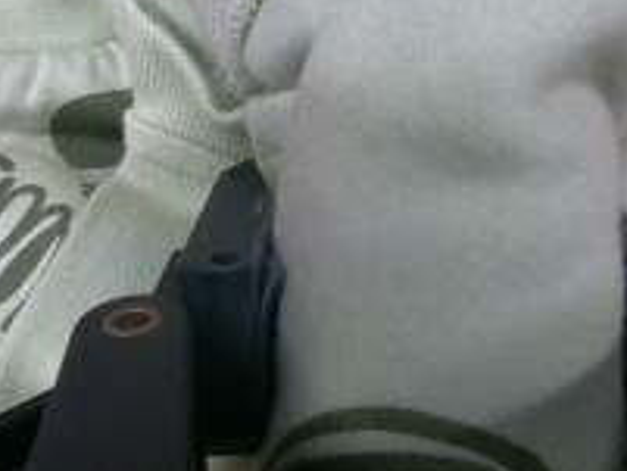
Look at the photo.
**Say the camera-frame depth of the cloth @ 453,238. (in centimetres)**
Approximately 7.0 cm.

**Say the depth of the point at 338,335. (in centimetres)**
Approximately 7.5 cm.

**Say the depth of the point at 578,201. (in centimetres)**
Approximately 7.0 cm.

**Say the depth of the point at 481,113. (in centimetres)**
Approximately 6.8 cm.

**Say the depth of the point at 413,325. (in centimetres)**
Approximately 7.2 cm.

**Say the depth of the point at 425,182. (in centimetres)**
Approximately 7.1 cm.

